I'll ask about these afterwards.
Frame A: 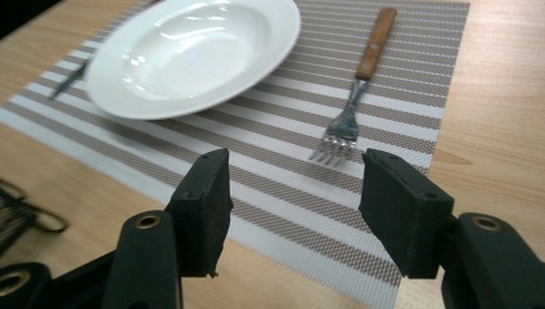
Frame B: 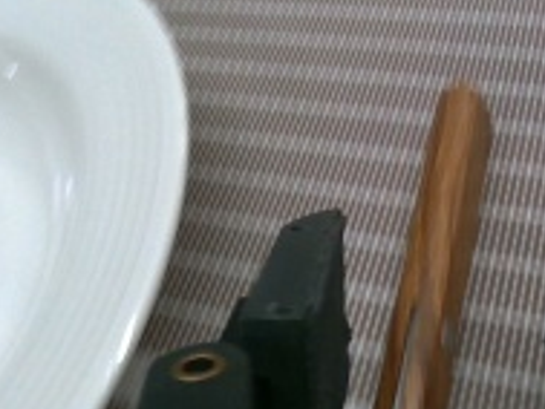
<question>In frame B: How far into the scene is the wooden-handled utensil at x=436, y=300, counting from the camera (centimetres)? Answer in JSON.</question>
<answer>{"result_cm": 12.3}</answer>
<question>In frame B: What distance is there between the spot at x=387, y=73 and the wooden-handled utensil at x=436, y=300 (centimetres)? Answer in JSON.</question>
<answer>{"result_cm": 7.5}</answer>
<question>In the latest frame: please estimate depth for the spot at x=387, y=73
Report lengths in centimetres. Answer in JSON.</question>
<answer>{"result_cm": 17.3}</answer>
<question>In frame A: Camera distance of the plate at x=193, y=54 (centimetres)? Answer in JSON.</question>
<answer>{"result_cm": 30.3}</answer>
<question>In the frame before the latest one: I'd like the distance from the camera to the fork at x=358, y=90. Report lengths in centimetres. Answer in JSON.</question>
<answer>{"result_cm": 23.1}</answer>
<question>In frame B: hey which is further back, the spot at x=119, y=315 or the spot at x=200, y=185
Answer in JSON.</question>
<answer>{"result": "spot at x=200, y=185"}</answer>
